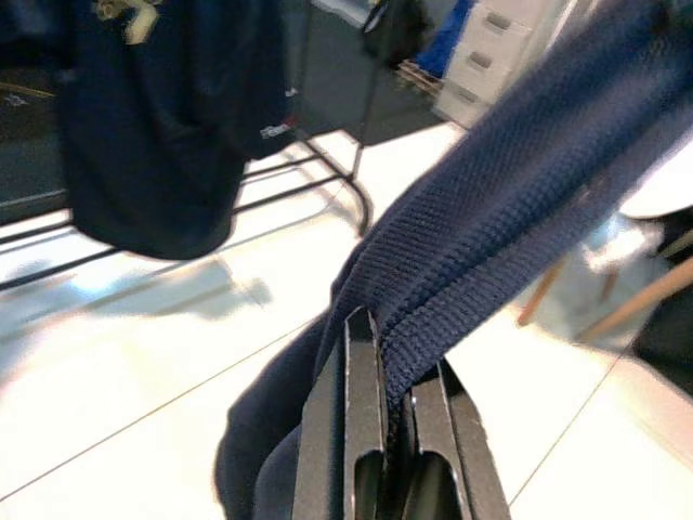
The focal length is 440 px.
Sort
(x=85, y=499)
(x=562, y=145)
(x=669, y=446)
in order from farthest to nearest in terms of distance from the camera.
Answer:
1. (x=669, y=446)
2. (x=85, y=499)
3. (x=562, y=145)

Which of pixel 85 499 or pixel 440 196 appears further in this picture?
pixel 85 499

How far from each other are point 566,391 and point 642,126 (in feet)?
3.725

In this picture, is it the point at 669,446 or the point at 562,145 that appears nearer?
the point at 562,145

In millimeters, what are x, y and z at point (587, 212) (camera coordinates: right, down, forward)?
(42, -8, 80)

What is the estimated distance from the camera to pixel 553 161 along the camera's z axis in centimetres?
8.4

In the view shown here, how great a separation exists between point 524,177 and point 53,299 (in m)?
1.058

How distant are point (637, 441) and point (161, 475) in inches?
39.95

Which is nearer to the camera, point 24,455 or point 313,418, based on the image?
point 313,418

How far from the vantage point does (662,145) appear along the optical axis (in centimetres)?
8.2

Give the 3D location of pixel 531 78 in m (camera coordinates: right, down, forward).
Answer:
(0.037, -0.037, 0.091)

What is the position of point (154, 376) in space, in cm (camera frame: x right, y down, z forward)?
(-39.2, 23.1, 84.9)

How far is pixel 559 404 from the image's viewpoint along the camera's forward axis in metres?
1.031

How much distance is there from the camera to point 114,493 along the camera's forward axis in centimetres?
71.4

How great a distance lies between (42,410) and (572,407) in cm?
110.1

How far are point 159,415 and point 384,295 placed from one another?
85.1 centimetres

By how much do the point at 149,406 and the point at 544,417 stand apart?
0.837 m

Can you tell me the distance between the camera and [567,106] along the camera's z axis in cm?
8.7

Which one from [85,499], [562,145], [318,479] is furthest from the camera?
[85,499]

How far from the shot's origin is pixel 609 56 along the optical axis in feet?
0.283

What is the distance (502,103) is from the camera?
0.094m

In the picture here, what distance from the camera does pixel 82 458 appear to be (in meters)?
0.737

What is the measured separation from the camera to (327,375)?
7.8 centimetres
